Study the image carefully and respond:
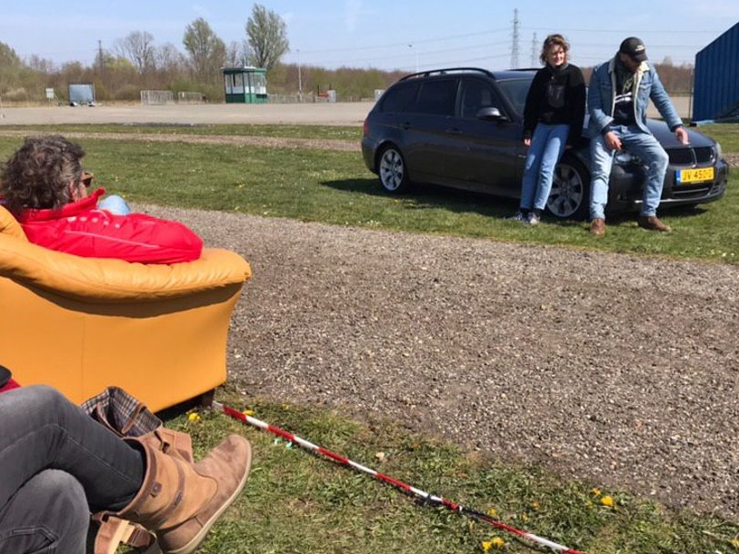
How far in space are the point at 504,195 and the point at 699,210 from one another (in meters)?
2.36

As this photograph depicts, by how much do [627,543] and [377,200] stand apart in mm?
8125

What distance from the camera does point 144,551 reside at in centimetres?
270

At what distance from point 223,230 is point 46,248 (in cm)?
554

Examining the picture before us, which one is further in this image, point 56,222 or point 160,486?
point 56,222

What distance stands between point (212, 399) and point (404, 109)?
741cm

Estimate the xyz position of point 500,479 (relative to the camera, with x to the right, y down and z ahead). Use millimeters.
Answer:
(541, 835, 3365)

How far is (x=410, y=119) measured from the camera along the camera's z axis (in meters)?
10.7

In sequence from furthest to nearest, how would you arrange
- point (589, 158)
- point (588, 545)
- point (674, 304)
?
1. point (589, 158)
2. point (674, 304)
3. point (588, 545)

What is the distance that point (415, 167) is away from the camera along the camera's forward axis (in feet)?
35.2

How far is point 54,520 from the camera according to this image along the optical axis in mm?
2155

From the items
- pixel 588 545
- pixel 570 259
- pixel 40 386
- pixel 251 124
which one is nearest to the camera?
pixel 40 386

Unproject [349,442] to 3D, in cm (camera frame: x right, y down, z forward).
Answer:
(-9, 76, 375)

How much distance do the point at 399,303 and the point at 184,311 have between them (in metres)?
2.39

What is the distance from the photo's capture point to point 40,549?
2126mm

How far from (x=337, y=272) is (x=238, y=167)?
8.73 meters

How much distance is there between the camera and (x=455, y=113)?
33.0 feet

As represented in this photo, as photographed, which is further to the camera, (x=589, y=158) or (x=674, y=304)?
(x=589, y=158)

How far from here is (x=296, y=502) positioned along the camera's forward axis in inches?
128

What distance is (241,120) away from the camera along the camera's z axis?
3462cm

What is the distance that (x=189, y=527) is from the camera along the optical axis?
2663 mm

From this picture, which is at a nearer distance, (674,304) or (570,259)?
(674,304)

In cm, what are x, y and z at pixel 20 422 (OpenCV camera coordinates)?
(-88, 37, 213)
